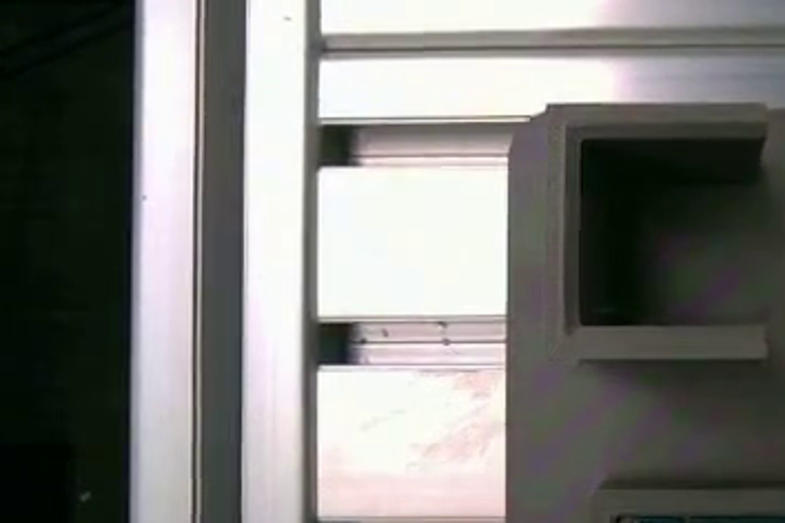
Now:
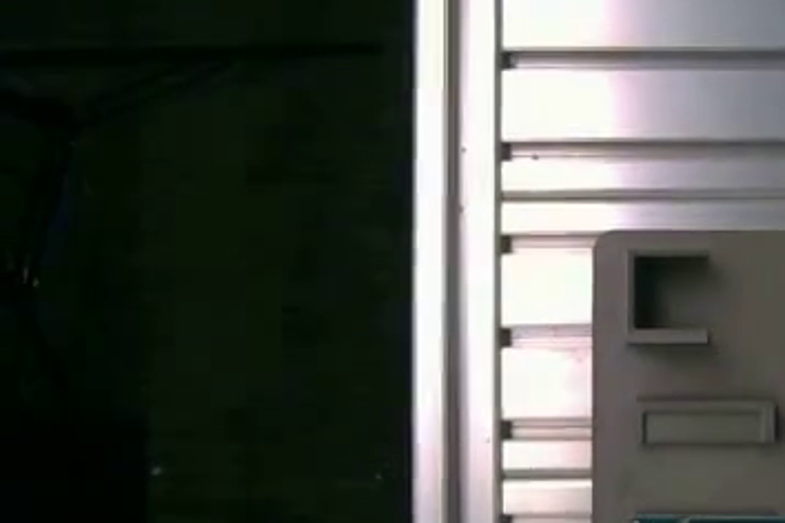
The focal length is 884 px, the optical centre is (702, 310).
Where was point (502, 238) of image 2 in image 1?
[322, 131]
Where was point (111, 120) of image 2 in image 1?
[22, 85]
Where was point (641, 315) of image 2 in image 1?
[609, 291]
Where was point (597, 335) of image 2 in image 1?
[516, 337]
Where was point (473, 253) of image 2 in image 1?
[257, 168]
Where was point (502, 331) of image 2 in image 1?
[320, 328]
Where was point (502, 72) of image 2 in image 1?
out of view
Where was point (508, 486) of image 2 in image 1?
out of view
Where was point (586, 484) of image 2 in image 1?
out of view
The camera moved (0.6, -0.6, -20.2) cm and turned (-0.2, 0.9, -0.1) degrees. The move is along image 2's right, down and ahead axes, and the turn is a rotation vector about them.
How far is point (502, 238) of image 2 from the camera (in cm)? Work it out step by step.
Match in image 1: (322, 131)
Lens distortion: small
Corrected for the turn = (322, 131) rotated by (0.2, -0.9, 0.1) degrees = (305, 126)
Parallax in x = 305 - 502 = -197 px
Pixels from centre = 305 - 702 = -397 px
Depth = (focal length * move right - pixels from centre * move ahead) / parallax = (884 * 0.6 - (-397) * (-20.2)) / (-197) = (530.4 - 8019.4) / (-197) = -7489 / (-197) = 38.0 cm
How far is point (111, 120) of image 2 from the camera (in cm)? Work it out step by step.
Match in image 1: (22, 85)
Lens distortion: too large to triangulate
Estimated depth ≈ 120.3 cm
